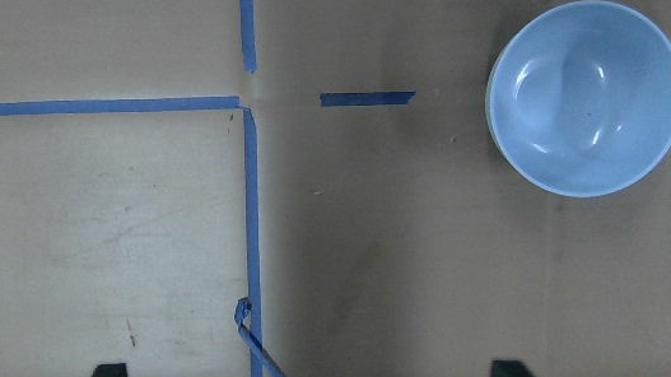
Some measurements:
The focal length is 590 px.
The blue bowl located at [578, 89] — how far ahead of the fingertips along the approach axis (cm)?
29.9

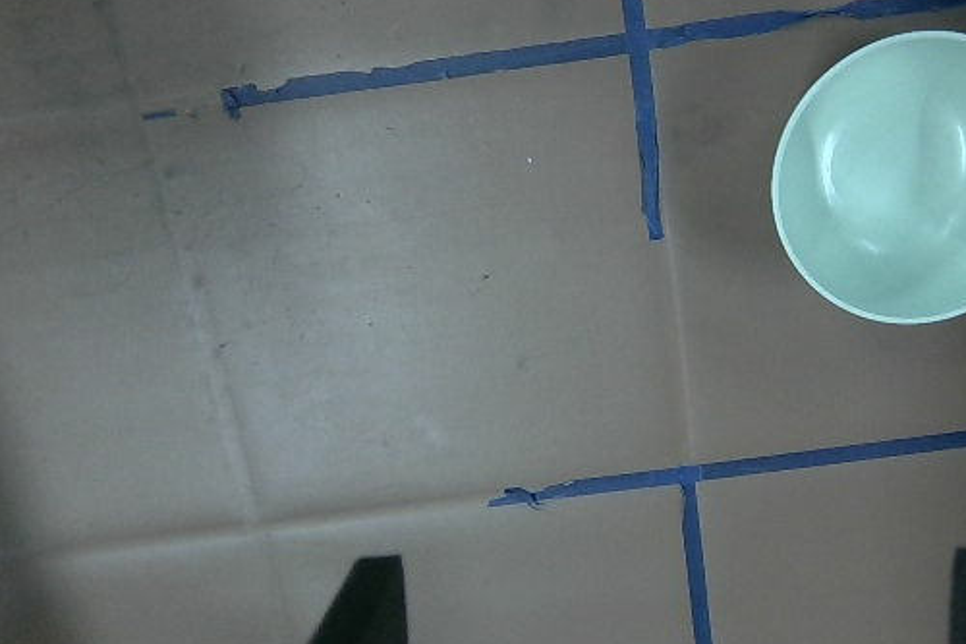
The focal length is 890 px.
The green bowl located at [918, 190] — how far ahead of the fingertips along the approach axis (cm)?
30.1

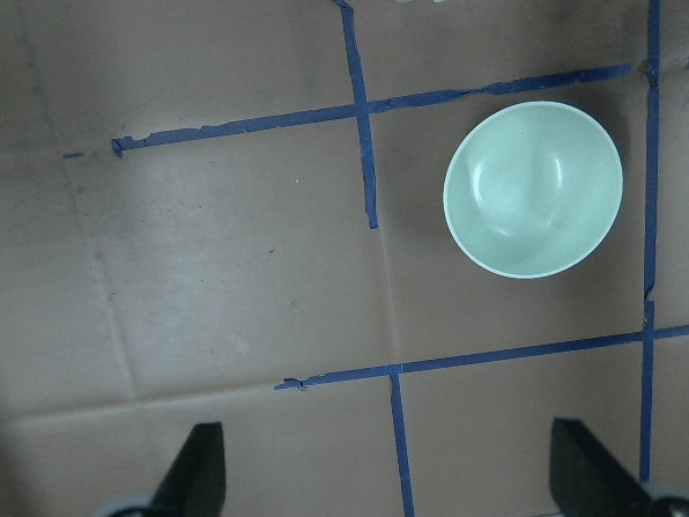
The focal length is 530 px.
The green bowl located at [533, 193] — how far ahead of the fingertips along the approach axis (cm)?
29.6

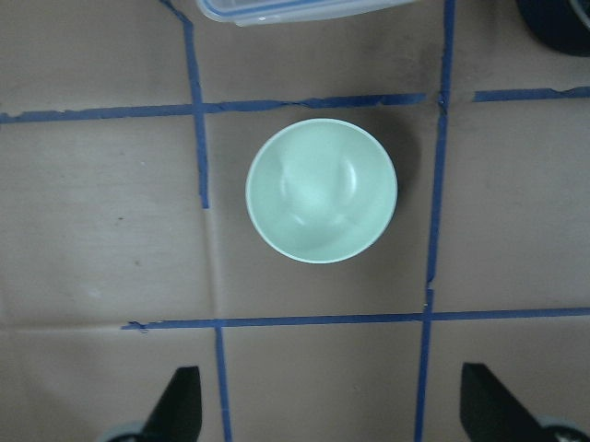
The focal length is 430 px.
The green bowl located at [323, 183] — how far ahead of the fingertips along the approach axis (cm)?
27.7

